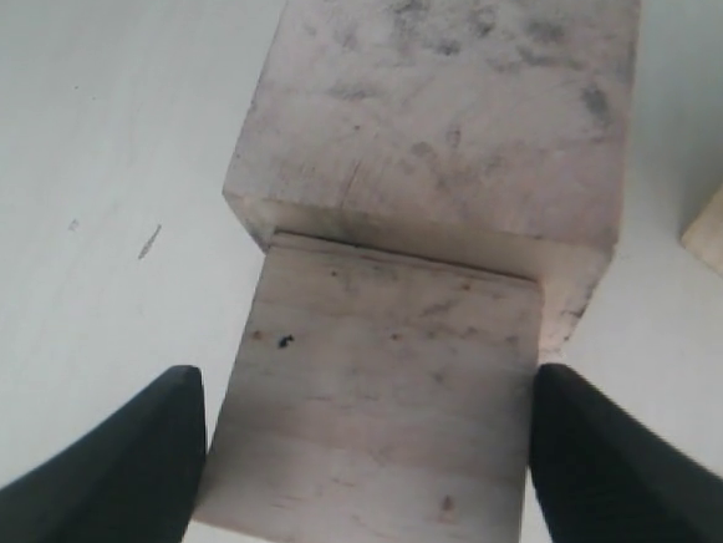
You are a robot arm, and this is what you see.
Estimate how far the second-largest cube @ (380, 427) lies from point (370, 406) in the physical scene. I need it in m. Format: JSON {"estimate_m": 0.004}
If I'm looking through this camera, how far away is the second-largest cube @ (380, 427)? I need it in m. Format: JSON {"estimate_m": 0.114}
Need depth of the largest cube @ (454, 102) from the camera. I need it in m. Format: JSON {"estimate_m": 0.116}
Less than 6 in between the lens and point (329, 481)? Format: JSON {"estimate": true}
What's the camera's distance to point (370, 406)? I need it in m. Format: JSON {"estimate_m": 0.116}
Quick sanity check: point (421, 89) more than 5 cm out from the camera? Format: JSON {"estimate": true}
